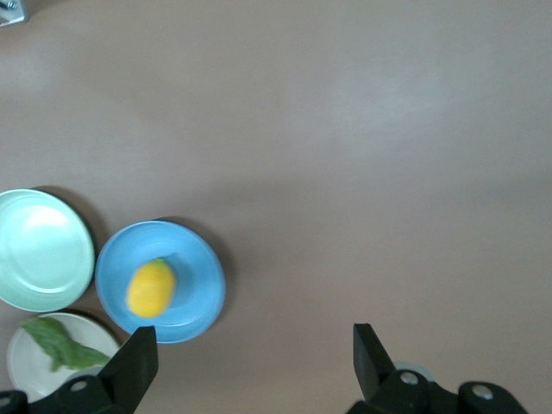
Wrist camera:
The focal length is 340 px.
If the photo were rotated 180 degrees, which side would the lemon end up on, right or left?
Right.
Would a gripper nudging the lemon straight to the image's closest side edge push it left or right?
Left.
